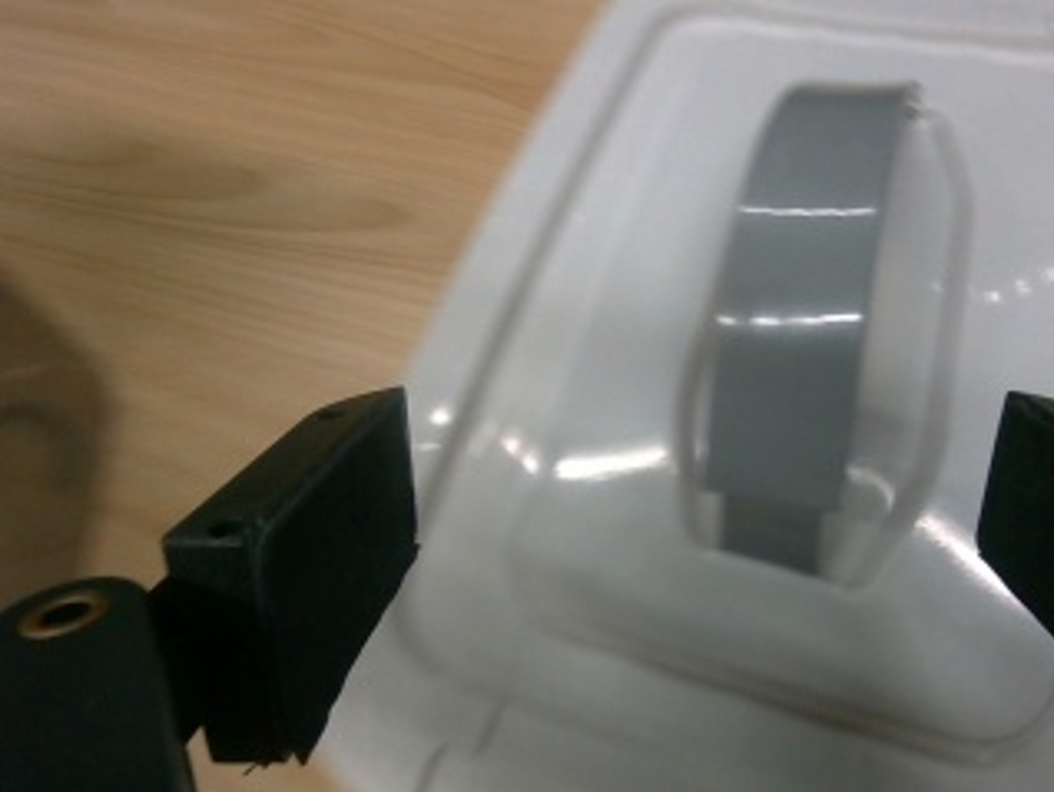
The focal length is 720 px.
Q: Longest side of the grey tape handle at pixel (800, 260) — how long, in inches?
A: 3.6 inches
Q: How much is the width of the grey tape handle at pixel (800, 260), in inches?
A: 1.0 inches
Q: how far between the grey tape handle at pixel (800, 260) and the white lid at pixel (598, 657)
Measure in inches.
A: 3.2 inches
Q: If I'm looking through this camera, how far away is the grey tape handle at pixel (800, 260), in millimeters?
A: 121 millimeters
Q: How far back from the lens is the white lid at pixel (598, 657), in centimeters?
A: 13.4 centimeters
